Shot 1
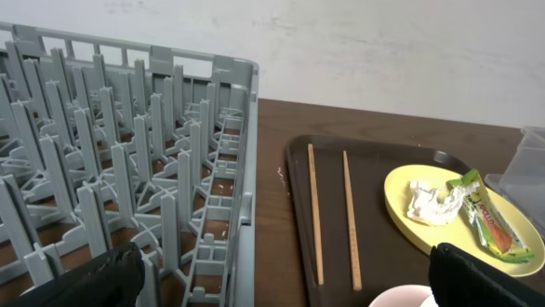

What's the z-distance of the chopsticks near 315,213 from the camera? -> 13.5 in
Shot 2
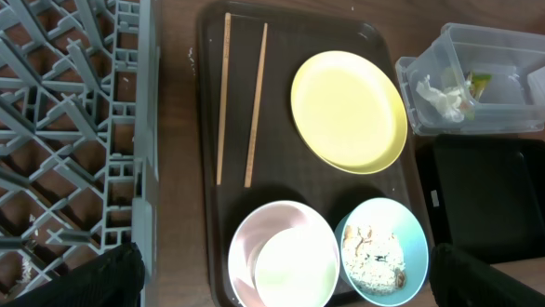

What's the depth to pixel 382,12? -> 20.6 in
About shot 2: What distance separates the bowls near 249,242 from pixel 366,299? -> 6.0 in
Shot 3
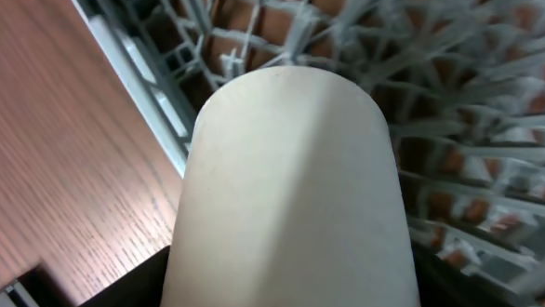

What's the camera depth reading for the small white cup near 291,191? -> 2.7 in
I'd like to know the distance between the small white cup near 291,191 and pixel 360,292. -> 1.0 in
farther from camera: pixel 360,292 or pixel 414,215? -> pixel 414,215
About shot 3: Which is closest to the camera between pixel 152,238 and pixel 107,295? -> pixel 107,295
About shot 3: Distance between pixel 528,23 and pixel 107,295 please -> 14.3 in
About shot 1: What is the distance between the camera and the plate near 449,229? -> 13.8 in
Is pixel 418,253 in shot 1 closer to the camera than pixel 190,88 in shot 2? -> yes
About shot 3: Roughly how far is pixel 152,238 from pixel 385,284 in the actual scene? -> 9.7 in
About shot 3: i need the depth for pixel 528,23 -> 10.3 in
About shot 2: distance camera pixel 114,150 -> 12.8 in
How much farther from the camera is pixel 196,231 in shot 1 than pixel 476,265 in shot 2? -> 8.2 in
